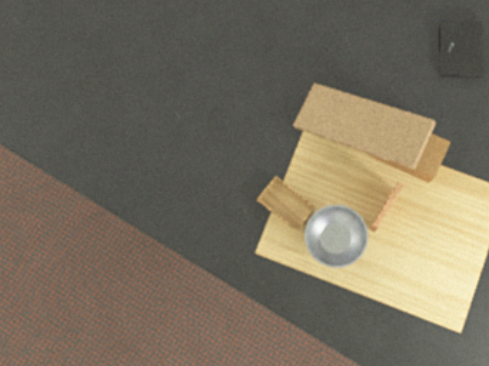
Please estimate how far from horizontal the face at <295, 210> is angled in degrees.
1
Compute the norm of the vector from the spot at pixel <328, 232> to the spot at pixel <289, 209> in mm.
70
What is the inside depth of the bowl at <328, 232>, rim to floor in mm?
26
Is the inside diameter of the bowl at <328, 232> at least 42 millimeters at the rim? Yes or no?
yes
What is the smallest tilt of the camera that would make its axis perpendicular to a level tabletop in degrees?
12
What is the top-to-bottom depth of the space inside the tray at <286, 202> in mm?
10
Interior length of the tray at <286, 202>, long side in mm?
74
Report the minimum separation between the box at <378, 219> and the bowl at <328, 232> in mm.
7
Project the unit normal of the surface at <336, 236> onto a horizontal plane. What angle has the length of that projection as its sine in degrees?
0
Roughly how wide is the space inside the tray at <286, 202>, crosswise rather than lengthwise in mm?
43
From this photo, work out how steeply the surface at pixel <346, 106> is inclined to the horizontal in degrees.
21
